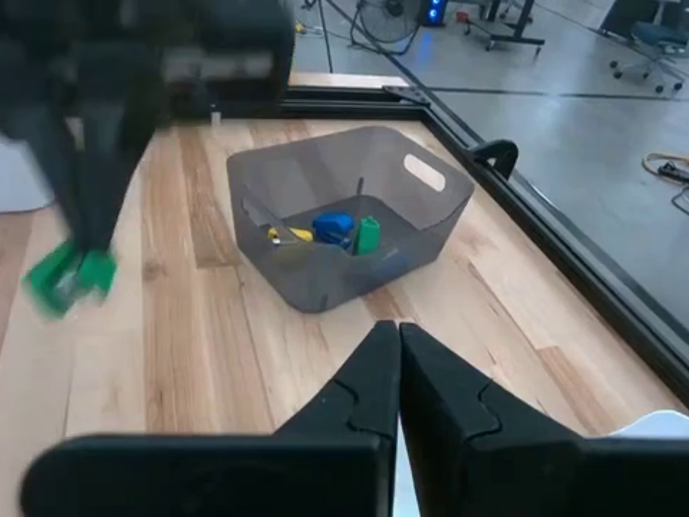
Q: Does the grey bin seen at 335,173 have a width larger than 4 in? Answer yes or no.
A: yes
